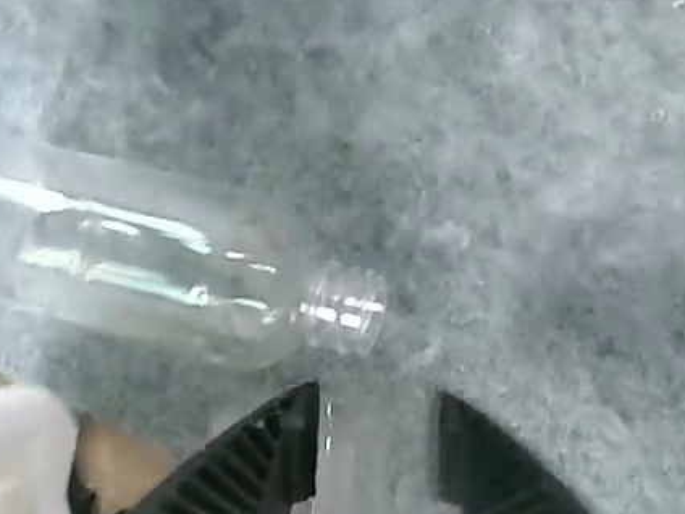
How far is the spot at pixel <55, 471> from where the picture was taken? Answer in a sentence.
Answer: Seen from the camera, the spot at pixel <55, 471> lies at a depth of 18.7cm.
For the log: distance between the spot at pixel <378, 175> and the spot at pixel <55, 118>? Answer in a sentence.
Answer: Going straight from the spot at pixel <378, 175> to the spot at pixel <55, 118> covers 9.7cm.
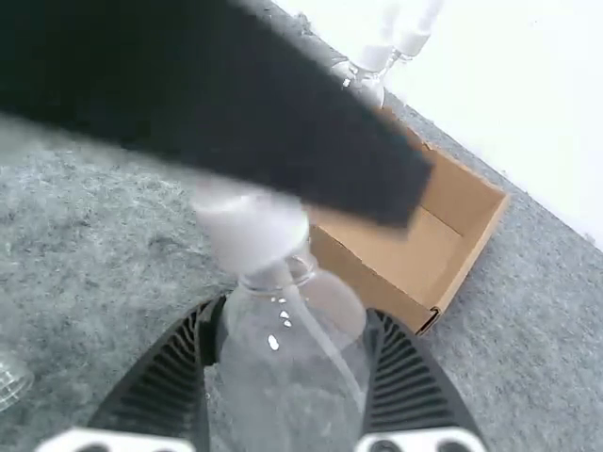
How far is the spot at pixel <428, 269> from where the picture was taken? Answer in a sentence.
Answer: Seen from the camera, the spot at pixel <428, 269> lies at a depth of 31.5cm.
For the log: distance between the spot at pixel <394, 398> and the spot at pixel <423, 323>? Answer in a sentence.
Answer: Going straight from the spot at pixel <394, 398> to the spot at pixel <423, 323> covers 13.6cm.
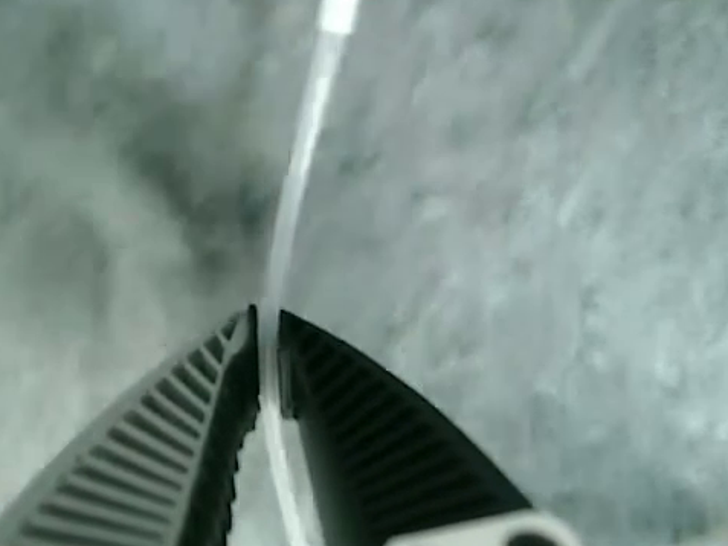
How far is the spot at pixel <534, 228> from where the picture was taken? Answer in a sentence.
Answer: Seen from the camera, the spot at pixel <534, 228> lies at a depth of 13.8cm.
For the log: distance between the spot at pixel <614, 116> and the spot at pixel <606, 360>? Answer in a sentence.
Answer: Going straight from the spot at pixel <614, 116> to the spot at pixel <606, 360> covers 6.0cm.
